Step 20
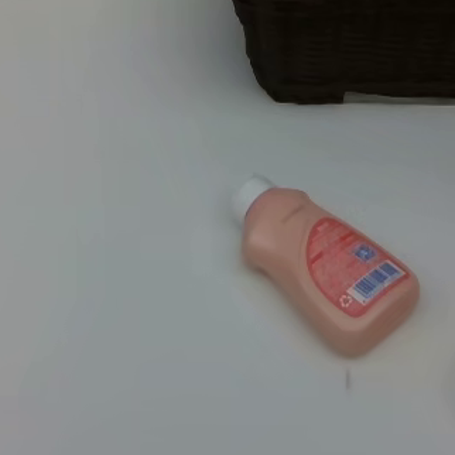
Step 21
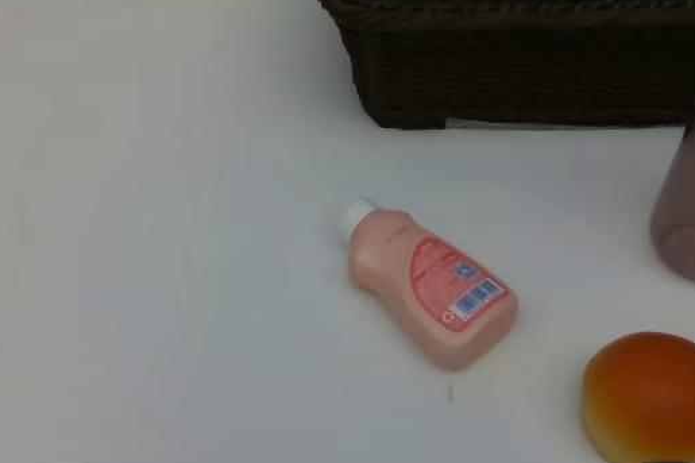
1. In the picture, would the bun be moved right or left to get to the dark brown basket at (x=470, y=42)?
Left.
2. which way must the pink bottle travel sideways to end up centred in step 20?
Left.
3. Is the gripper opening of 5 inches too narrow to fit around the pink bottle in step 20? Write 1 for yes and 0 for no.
0
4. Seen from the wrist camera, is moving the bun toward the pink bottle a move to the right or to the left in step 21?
Left.
